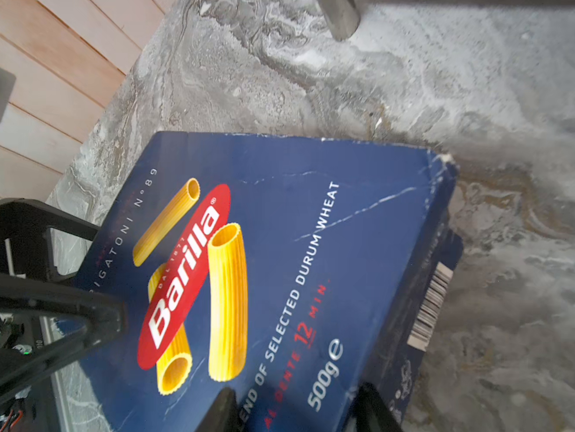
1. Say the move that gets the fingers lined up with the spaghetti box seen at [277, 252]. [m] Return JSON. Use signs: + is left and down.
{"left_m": 0.004, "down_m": -0.031}
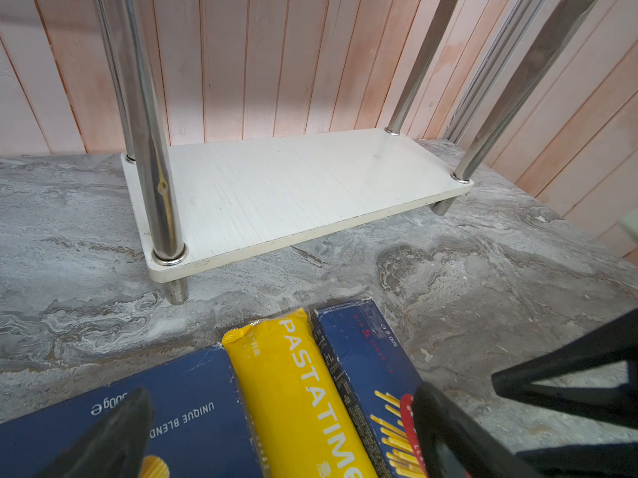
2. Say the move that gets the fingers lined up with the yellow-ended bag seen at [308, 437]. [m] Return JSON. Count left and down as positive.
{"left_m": -0.021, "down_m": 0.119}
